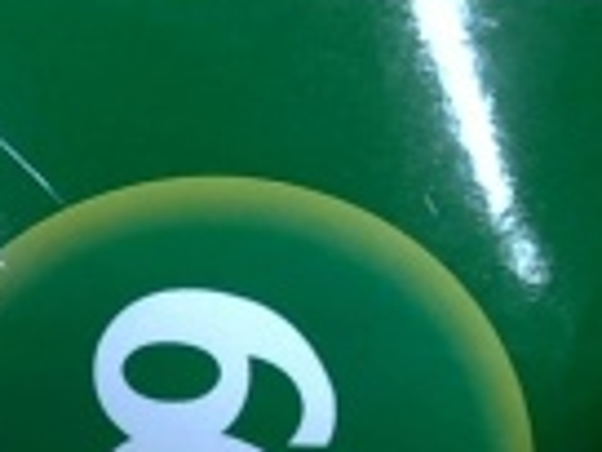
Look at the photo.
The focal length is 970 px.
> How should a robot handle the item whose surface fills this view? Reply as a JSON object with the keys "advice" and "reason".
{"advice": "Move back to see the item's edges before choosing a grasp, and avoid dragging anything hard across the surface.", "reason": "No edges of the item are clearly visible, and its glossy printed face could be scratched."}
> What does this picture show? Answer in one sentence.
It shows a close-up of a shiny green surface printed with a yellow-green arc and part of a white, number-like character.
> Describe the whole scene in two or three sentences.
A glossy green surface fills the view, with a curved yellow-green band arching across its lower part and a white character resembling a 6 or 9, partly cut off, printed inside the curve. A bright streak of reflected light runs down the upper right, and a few thin, light scratch-like marks are visible.
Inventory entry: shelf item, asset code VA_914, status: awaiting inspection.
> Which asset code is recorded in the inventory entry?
The recorded asset code is VA_914.
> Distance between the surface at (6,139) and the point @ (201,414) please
Around 28 millimeters, point to point.
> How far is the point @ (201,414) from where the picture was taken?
Somewhere near 79 millimeters.
